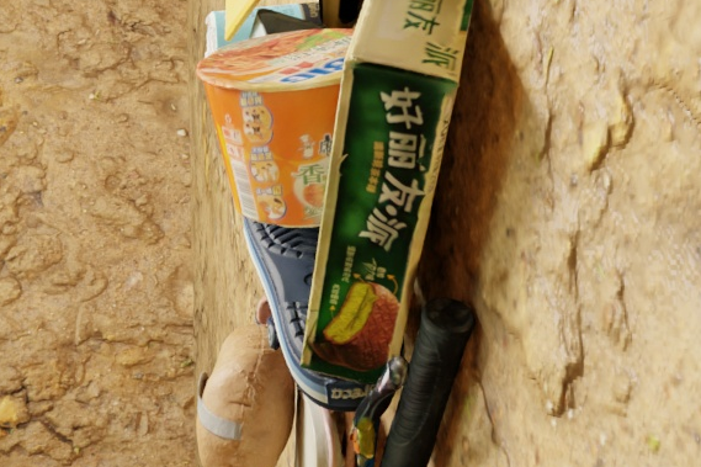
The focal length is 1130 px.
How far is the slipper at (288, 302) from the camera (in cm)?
84.8
